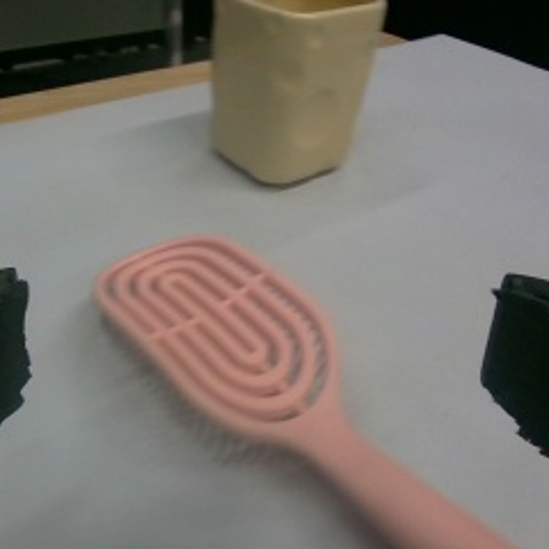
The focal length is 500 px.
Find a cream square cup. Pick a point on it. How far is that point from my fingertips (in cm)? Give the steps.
Where the fingertips would meet: pixel (250, 307), depth ≈ 11.4 cm
Cream square cup: pixel (293, 88), depth ≈ 28.8 cm
Ahead = object depth - fingertip depth = 28.8 - 11.4 = 17.4 cm
Right of the fingertips ≈ 4.0 cm
Down from the fingertips ≈ -11.6 cm
Straight-line distance = √(ahead² + right² + down²) = √(17.4² + 4.0² + (-11.6)²) = 21.3 cm
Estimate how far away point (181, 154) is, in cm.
37.1
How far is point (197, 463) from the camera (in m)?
0.194
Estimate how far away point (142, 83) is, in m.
0.514
